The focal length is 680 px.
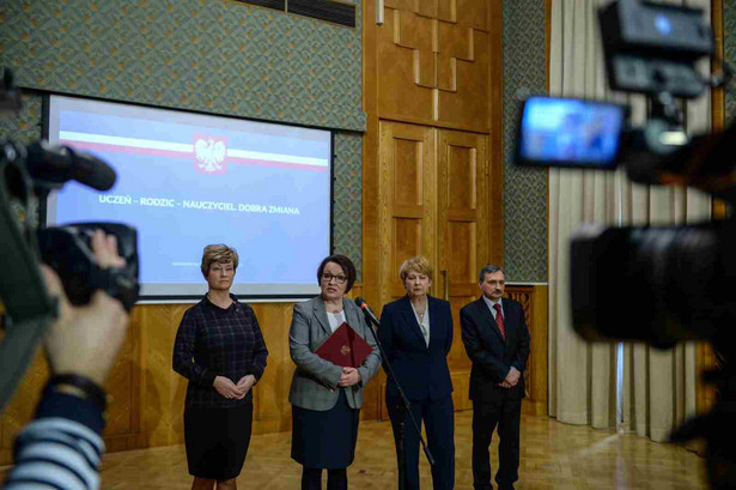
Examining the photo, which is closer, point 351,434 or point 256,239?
point 351,434

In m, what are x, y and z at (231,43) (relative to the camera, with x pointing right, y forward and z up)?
(-1.19, 5.94, 1.75)

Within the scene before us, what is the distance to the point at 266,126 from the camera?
20.0ft

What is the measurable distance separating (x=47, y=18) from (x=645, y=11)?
5.22 metres

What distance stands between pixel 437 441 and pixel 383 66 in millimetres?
4097

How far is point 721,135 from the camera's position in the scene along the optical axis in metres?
0.93

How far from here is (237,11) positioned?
599 centimetres

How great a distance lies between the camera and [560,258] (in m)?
6.67

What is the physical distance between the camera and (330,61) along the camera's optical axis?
647 centimetres

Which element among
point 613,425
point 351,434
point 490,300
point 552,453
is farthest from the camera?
point 613,425

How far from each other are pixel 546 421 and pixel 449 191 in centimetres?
248

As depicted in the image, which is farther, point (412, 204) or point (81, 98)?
point (412, 204)

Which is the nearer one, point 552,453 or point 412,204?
point 552,453

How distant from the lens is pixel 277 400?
5980 millimetres

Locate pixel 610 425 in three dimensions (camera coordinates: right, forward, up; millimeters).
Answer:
(2205, 6188, -1640)

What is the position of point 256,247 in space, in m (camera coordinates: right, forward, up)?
(-0.97, 5.95, -0.02)

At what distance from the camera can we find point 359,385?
3.49 metres

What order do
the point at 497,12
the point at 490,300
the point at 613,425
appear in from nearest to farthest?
1. the point at 490,300
2. the point at 613,425
3. the point at 497,12

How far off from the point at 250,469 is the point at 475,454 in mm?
1636

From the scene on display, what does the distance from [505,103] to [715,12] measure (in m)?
2.40

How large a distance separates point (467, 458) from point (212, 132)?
11.0 ft

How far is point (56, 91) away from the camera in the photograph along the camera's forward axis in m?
5.11

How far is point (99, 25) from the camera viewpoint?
5.34 m
